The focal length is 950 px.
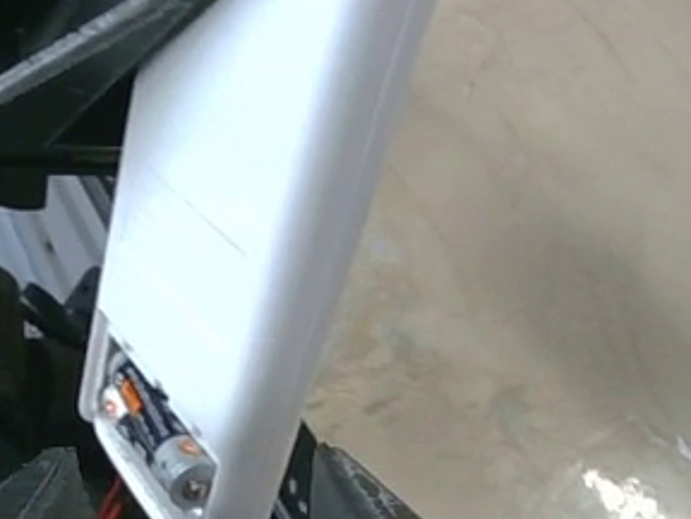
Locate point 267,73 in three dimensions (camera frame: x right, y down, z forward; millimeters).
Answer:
(-11, -26, 136)

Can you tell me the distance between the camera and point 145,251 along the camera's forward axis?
16.7 centimetres

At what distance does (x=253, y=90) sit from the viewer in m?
0.139

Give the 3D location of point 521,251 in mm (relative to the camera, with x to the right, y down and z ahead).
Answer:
(63, -2, 358)

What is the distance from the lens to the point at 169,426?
0.167 meters

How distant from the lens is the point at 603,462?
12.28 inches

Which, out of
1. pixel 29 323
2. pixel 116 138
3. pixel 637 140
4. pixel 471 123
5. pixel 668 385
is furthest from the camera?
pixel 29 323

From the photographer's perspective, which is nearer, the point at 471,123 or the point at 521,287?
the point at 521,287

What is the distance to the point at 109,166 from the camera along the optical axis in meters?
0.203

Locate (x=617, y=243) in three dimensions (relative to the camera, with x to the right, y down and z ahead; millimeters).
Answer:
(89, -4, 334)

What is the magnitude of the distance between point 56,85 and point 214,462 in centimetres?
7.0

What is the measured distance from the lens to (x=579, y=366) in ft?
1.076

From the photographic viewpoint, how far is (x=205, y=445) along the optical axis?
15.7 centimetres

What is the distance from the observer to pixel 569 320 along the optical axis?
336 millimetres

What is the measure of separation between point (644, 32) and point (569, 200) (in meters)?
0.063

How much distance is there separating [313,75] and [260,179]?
1.8 centimetres

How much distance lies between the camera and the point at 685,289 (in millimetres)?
314

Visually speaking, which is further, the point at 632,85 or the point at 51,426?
the point at 51,426

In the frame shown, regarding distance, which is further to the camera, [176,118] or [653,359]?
[653,359]

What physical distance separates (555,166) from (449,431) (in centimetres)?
10.3

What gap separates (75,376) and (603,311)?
8.93 inches

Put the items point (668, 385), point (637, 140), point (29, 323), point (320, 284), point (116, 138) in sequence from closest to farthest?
point (320, 284) < point (116, 138) < point (668, 385) < point (637, 140) < point (29, 323)

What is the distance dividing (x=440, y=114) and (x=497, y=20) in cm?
4.2
